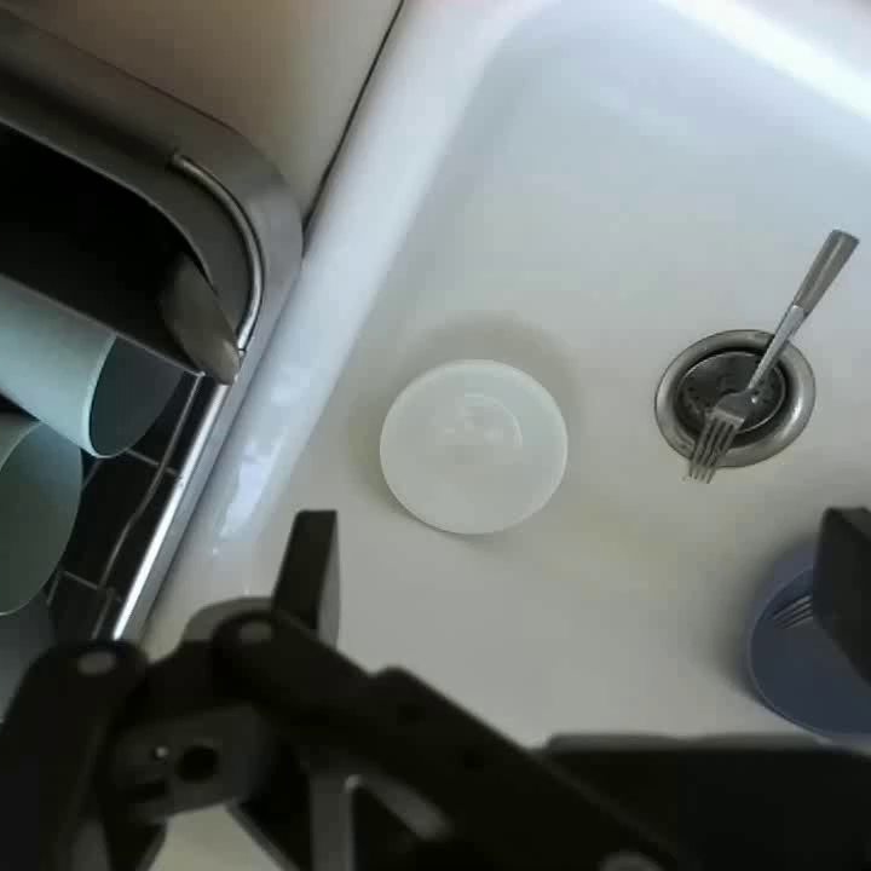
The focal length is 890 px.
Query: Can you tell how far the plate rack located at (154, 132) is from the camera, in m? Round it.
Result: About 0.32 m
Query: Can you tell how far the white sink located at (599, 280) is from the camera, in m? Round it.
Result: About 0.63 m
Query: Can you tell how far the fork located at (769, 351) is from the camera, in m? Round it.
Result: About 0.64 m
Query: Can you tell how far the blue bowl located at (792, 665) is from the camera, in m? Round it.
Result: About 0.69 m
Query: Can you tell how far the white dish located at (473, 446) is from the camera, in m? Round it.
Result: About 0.65 m
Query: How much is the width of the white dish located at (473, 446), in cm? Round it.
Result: About 14 cm
